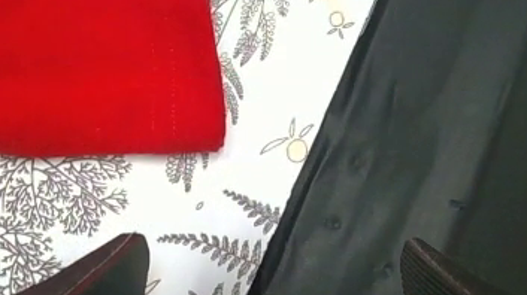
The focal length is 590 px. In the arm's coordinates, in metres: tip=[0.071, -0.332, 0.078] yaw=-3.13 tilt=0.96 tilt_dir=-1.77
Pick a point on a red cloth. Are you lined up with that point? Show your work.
Red cloth: pixel (9, 3)
Spot straight below the gripper: (220, 239)
Offset right in the picture ≈ -0.071 m
Offset up in the picture ≈ 0.076 m
Picture right, in the arm's axes = (cos(yaw), sin(yaw)) = (cos(-3.13), sin(-3.13)) = (-1.000, -0.012)
Picture up, in the arm's axes = (-sin(yaw), cos(yaw)) = (0.012, -1.000)
Move = offset right × picture right + offset up × picture up = -0.071 × (-1.000, -0.012) + 0.076 × (0.012, -1.000) = (0.072, -0.075) m
Target = tip + move = (0.071, -0.332) + (0.072, -0.075) = (0.143, -0.407) m
Distance to move = √(0.072² + (-0.075)²) = 0.104 m
Lined up (within 0.02 m)? 0.104 ≥ 0.02, so no
